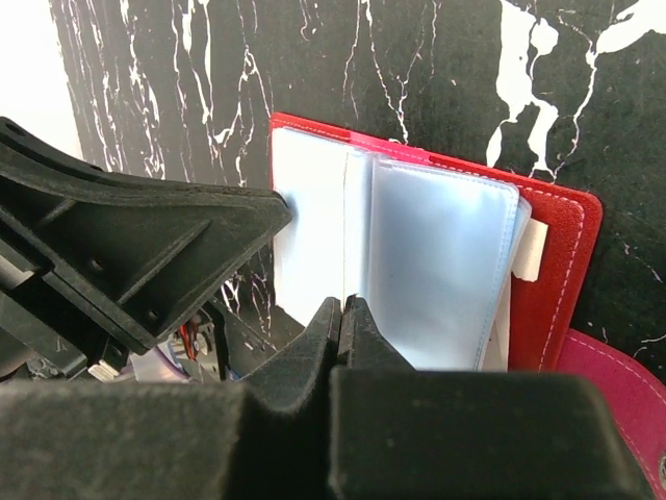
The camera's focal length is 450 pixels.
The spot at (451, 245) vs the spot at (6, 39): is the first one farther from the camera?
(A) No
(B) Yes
(A)
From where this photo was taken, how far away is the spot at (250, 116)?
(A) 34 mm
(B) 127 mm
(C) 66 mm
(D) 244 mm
(D)
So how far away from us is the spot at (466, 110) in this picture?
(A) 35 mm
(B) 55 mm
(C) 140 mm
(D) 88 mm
(C)
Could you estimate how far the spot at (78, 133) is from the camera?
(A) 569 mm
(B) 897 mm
(A)
